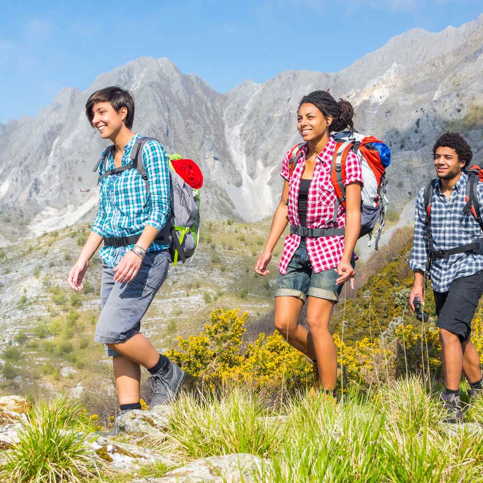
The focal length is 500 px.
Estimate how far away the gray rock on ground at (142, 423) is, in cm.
339.8
